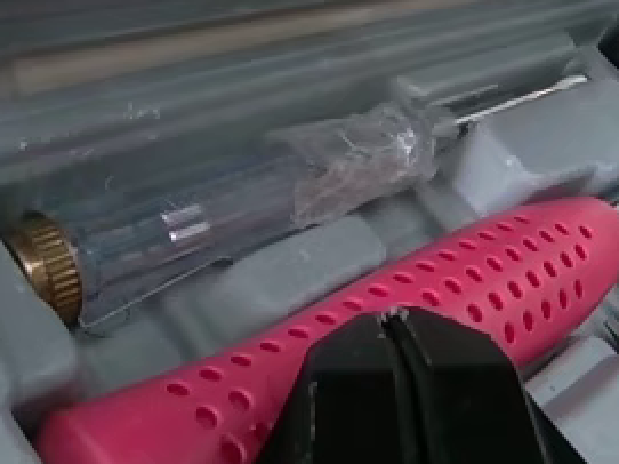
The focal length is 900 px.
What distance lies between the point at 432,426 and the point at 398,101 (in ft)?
0.299

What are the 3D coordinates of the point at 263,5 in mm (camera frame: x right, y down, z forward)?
(-7, -34, 136)

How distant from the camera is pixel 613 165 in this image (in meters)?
0.160

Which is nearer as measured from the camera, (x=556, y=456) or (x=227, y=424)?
(x=556, y=456)

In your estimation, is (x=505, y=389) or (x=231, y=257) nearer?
(x=505, y=389)

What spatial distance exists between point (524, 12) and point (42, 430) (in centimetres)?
12.3

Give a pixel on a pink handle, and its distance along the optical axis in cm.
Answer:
(505, 280), 12.4 cm

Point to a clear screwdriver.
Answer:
[208, 206]

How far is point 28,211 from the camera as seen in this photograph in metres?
0.115

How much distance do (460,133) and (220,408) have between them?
8.1cm

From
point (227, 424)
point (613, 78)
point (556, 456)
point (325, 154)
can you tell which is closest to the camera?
point (556, 456)

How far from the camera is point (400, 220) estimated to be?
149mm

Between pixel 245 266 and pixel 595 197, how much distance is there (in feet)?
0.237

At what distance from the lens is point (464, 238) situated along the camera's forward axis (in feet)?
0.425

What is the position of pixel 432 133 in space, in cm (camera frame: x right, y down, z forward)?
(2.1, -1.7, 15.2)

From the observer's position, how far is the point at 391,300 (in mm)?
115

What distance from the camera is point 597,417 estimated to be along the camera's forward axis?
116mm

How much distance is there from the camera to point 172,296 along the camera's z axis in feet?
0.399

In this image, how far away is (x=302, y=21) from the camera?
0.465ft
